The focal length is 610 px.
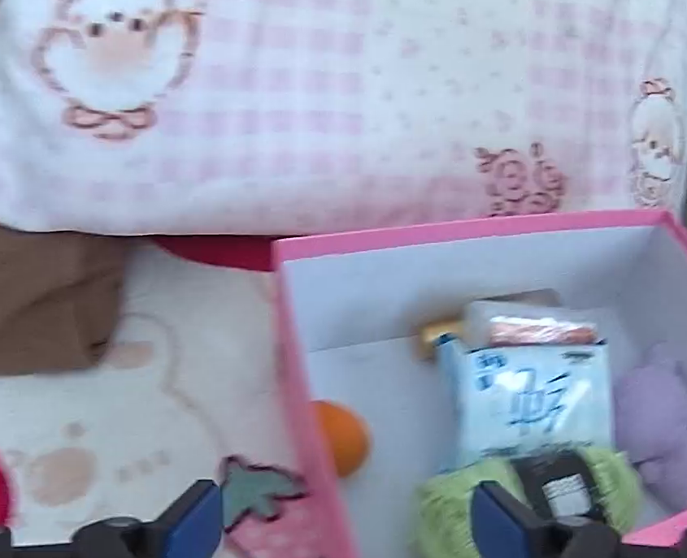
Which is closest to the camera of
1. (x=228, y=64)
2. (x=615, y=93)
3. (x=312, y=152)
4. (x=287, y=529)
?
(x=287, y=529)

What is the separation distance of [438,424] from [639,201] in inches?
11.64

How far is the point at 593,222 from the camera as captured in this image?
387mm

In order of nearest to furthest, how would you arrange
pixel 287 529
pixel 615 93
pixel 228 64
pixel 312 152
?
pixel 287 529
pixel 228 64
pixel 312 152
pixel 615 93

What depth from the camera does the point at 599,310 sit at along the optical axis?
0.464 metres

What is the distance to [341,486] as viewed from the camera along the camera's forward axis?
34.8 centimetres

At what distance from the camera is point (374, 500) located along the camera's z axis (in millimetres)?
344

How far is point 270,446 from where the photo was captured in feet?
1.194

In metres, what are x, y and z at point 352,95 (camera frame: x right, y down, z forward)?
(0.006, -0.128, 0.409)

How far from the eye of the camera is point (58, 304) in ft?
1.226

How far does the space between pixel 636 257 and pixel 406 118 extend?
202 mm

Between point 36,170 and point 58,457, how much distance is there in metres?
0.180

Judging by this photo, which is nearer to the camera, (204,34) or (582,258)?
(204,34)

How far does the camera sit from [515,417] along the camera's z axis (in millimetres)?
336

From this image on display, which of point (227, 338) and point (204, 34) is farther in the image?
point (227, 338)

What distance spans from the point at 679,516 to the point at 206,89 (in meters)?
0.349

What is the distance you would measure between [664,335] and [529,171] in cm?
16.5

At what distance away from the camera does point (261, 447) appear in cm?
36.3

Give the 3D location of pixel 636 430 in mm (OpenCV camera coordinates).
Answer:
(193, 95, 355)

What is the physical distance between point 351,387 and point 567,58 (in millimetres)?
319

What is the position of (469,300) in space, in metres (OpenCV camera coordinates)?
(0.087, 0.014, 0.415)

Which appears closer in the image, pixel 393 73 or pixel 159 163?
pixel 159 163

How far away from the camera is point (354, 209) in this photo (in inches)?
17.33
